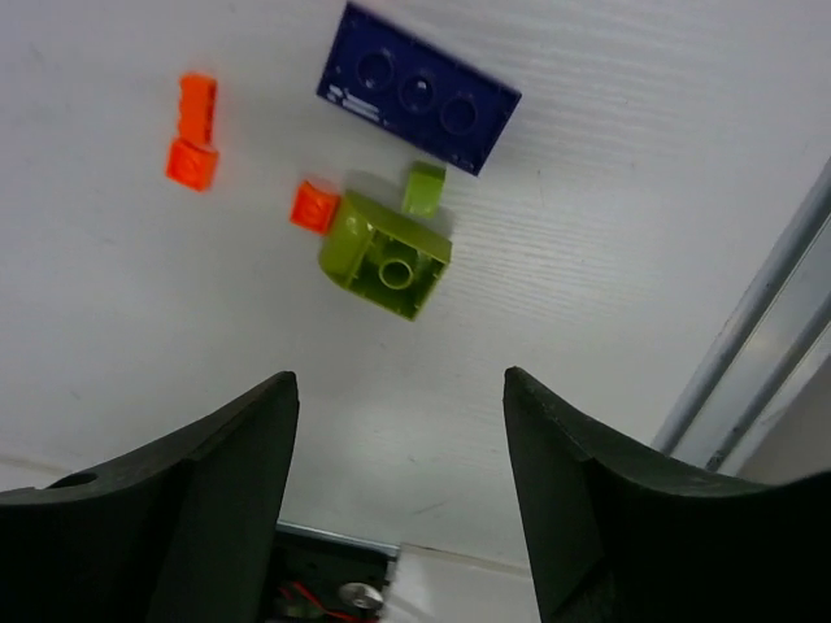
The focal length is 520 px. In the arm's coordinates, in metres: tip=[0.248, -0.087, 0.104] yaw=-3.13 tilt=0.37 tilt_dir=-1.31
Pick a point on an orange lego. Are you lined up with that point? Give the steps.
Orange lego: pixel (198, 100)
Going straight down, the gripper lands at: (418, 289)
Offset right in the image: about -0.081 m
Offset up in the image: about 0.068 m
Image right, in the arm's axes = (cos(yaw), sin(yaw)) = (cos(-3.13), sin(-3.13)) = (-1.000, -0.012)
Image up, in the arm's axes = (-sin(yaw), cos(yaw)) = (0.012, -1.000)
Move = offset right * image right + offset up * image up = -0.081 * (-1.000, -0.012) + 0.068 * (0.012, -1.000) = (0.082, -0.067) m
New position = tip + move = (0.248, -0.087) + (0.082, -0.067) = (0.330, -0.154) m
Length of the move = sqrt(0.082^2 + (-0.067)^2) = 0.106 m
Lined up (within 0.02 m)? 0.106 >= 0.02, so no
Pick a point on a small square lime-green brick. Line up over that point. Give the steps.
Small square lime-green brick: pixel (425, 184)
Going straight down, the gripper lands at: (418, 289)
Offset right in the image: about 0.002 m
Offset up in the image: about 0.039 m
Image right, in the arm's axes = (cos(yaw), sin(yaw)) = (cos(-3.13), sin(-3.13)) = (-1.000, -0.012)
Image up, in the arm's axes = (-sin(yaw), cos(yaw)) = (0.012, -1.000)
Move = offset right * image right + offset up * image up = 0.002 * (-1.000, -0.012) + 0.039 * (0.012, -1.000) = (-0.002, -0.039) m
New position = tip + move = (0.248, -0.087) + (-0.002, -0.039) = (0.246, -0.126) m
Length of the move = sqrt((-0.002)^2 + (-0.039)^2) = 0.039 m
Lined up already (within 0.02 m)? 0.039 >= 0.02, so no
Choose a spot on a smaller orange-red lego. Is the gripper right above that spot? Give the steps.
Smaller orange-red lego: pixel (316, 207)
Going straight down, the gripper lands at: (418, 289)
Offset right in the image: about -0.042 m
Offset up in the image: about 0.027 m
Image right, in the arm's axes = (cos(yaw), sin(yaw)) = (cos(-3.13), sin(-3.13)) = (-1.000, -0.012)
Image up, in the arm's axes = (-sin(yaw), cos(yaw)) = (0.012, -1.000)
Move = offset right * image right + offset up * image up = -0.042 * (-1.000, -0.012) + 0.027 * (0.012, -1.000) = (0.042, -0.026) m
New position = tip + move = (0.248, -0.087) + (0.042, -0.026) = (0.290, -0.113) m
Length of the move = sqrt(0.042^2 + (-0.026)^2) = 0.049 m
Lined up (within 0.02 m)? 0.049 >= 0.02, so no
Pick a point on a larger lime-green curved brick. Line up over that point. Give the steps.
Larger lime-green curved brick: pixel (382, 256)
Going straight down, the gripper lands at: (418, 289)
Offset right in the image: about -0.014 m
Offset up in the image: about 0.013 m
Image right, in the arm's axes = (cos(yaw), sin(yaw)) = (cos(-3.13), sin(-3.13)) = (-1.000, -0.012)
Image up, in the arm's axes = (-sin(yaw), cos(yaw)) = (0.012, -1.000)
Move = offset right * image right + offset up * image up = -0.014 * (-1.000, -0.012) + 0.013 * (0.012, -1.000) = (0.014, -0.013) m
New position = tip + move = (0.248, -0.087) + (0.014, -0.013) = (0.262, -0.100) m
Length of the move = sqrt(0.014^2 + (-0.013)^2) = 0.019 m
Lined up already (within 0.02 m)? 0.019 < 0.02, so yes
